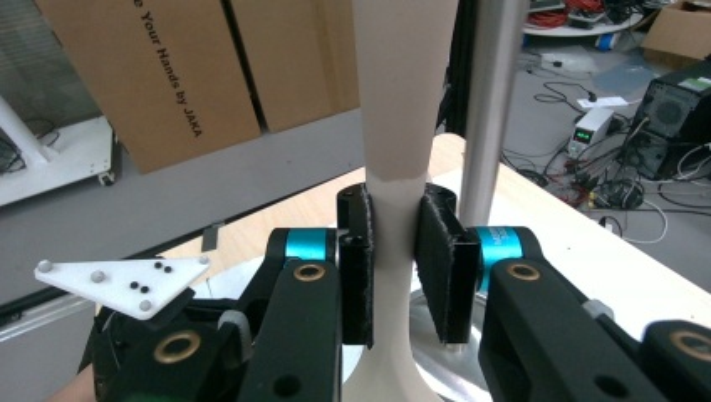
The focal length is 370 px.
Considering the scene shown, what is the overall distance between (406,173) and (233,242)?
465 mm

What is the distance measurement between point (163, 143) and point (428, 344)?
69.25 inches

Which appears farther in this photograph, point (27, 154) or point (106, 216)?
point (27, 154)

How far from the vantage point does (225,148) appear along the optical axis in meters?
1.889

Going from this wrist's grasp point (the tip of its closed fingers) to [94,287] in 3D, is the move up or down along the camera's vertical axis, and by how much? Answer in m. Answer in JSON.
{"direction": "down", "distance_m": 0.045}

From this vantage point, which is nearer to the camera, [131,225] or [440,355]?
[440,355]

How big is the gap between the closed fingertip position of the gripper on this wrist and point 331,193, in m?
0.457

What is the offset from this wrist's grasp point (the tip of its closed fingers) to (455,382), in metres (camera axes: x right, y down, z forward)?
(0.078, 0.153, 0.204)

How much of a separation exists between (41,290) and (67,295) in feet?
0.310

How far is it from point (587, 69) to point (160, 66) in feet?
7.616

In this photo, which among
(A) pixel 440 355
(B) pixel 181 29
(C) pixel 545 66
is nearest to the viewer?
(A) pixel 440 355

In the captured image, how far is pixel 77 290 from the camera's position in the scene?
20.9 centimetres

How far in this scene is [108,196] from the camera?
5.542 feet

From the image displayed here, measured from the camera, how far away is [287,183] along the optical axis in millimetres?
1621

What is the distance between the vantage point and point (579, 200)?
1.371m

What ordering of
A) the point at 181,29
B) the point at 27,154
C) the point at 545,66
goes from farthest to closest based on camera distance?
the point at 545,66, the point at 27,154, the point at 181,29

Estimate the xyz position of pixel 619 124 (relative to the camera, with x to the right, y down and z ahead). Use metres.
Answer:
(1.183, -0.338, 1.622)

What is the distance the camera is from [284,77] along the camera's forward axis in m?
1.791

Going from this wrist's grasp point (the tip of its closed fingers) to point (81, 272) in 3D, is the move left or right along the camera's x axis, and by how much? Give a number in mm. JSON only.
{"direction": "left", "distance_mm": 173}

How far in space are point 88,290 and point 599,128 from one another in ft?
5.647

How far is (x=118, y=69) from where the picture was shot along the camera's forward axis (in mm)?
1489

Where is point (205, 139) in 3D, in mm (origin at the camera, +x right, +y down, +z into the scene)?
(-751, -300, 1813)

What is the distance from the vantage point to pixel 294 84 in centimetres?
183.5

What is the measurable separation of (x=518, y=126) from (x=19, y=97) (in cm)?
271.1

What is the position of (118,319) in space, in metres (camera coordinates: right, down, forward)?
(-0.151, 0.076, 0.229)

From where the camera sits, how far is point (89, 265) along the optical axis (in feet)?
0.722

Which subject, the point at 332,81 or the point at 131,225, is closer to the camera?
the point at 131,225
